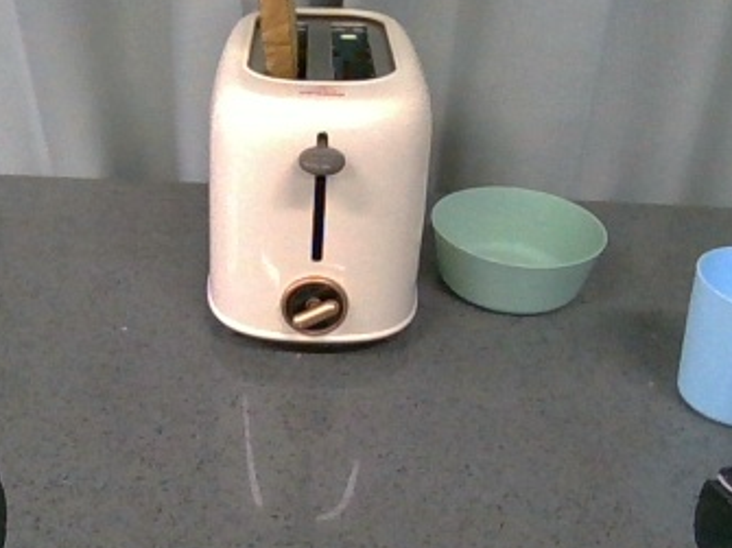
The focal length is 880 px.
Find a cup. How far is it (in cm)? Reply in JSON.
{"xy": [730, 367], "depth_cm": 48.0}
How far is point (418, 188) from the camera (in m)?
0.51
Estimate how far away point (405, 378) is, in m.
0.54
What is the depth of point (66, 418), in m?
0.50
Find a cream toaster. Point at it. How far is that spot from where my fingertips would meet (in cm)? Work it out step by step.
Where the fingertips would meet: pixel (342, 492), depth: about 10.2 cm
Cream toaster: pixel (317, 156), depth: about 46.5 cm
Forward = object depth - fingertip depth = 46.5 - 10.2 = 36.3 cm
Right of the fingertips: about 1.9 cm
Down from the fingertips: about -10.3 cm
Total distance = sqrt(forward^2 + right^2 + down^2) = sqrt(36.3^2 + 1.9^2 + (-10.3)^2) = 37.8 cm
